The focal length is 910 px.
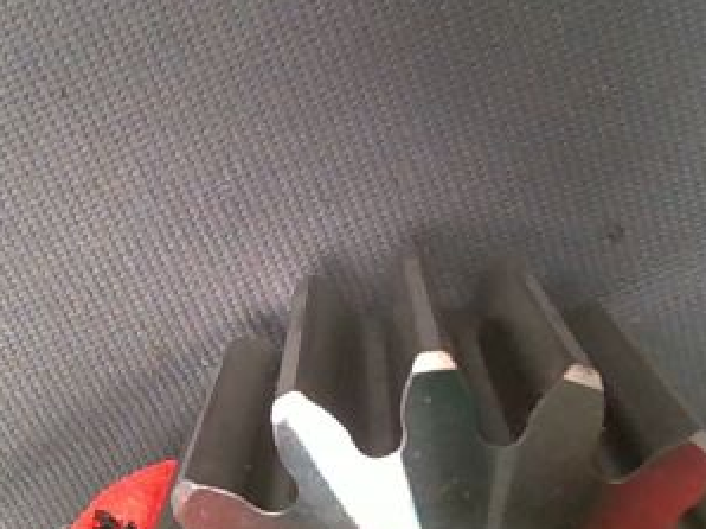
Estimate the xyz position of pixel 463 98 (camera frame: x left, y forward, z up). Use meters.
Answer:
(-0.011, 0.091, 0.017)

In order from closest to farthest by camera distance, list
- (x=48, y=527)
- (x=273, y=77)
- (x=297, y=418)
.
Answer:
(x=297, y=418)
(x=273, y=77)
(x=48, y=527)

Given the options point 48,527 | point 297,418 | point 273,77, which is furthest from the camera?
point 48,527

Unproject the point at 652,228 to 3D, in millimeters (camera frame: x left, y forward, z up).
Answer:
(-32, 98, 4)

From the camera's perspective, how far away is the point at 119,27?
0.085 m

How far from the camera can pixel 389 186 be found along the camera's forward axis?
9.3cm

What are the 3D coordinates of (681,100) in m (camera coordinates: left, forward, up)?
(-0.034, 0.093, 0.017)

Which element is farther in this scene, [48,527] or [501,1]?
[48,527]

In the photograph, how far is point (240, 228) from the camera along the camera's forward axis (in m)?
0.093

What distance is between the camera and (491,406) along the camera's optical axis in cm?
7.3

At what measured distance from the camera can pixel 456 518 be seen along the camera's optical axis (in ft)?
0.219

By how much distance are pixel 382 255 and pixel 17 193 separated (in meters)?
0.038

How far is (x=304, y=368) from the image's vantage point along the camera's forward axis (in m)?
0.073

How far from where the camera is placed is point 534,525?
67mm

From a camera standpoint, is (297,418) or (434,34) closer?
(297,418)

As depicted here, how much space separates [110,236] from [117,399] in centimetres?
2.0

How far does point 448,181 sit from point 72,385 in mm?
47

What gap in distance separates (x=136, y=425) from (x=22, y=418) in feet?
0.042

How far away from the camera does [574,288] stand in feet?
0.329

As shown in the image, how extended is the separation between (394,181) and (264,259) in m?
0.016

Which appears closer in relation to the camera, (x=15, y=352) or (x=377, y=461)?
(x=377, y=461)

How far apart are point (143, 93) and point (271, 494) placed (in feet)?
0.134

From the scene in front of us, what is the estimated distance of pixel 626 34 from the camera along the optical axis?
0.297ft
